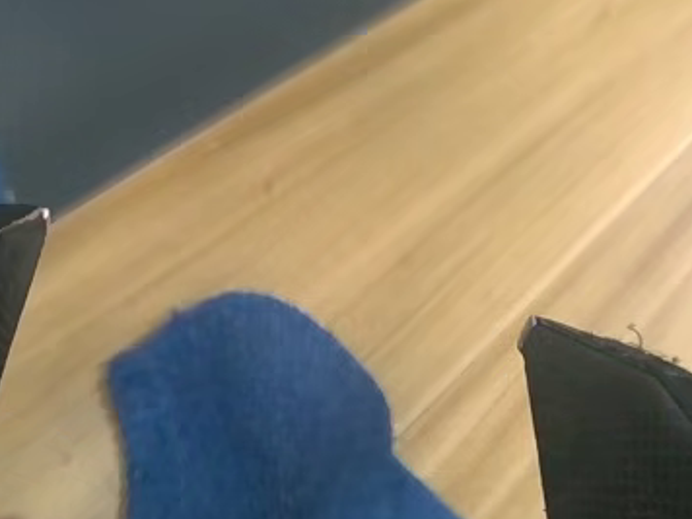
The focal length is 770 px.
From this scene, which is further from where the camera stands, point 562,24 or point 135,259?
point 562,24

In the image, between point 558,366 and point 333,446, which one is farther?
point 333,446

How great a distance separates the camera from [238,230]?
0.714 feet

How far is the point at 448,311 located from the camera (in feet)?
0.752

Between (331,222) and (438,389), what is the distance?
0.187 feet

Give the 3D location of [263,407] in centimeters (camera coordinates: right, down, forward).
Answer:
(-2.0, 3.6, 18.6)

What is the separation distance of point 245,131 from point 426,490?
4.55 inches

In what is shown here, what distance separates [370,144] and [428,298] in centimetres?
5.3

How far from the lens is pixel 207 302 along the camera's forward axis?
0.641ft

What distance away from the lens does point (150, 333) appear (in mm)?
189

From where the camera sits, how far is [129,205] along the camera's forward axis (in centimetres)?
20.9

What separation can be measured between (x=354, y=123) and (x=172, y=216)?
69 mm

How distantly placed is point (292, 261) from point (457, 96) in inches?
3.49

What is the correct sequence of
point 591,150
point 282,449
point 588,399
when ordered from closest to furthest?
point 588,399 < point 282,449 < point 591,150

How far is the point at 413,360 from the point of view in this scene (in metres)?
0.219

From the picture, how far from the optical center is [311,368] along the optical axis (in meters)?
0.197

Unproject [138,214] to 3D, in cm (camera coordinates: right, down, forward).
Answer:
(-5.8, -1.3, 20.9)

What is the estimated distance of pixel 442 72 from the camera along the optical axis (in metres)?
0.266

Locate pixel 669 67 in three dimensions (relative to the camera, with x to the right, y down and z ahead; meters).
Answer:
(0.118, -0.071, 0.296)

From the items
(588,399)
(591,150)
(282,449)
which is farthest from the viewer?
(591,150)

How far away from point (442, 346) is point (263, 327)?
2.21 inches

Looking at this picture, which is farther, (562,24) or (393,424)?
(562,24)

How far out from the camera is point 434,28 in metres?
0.273
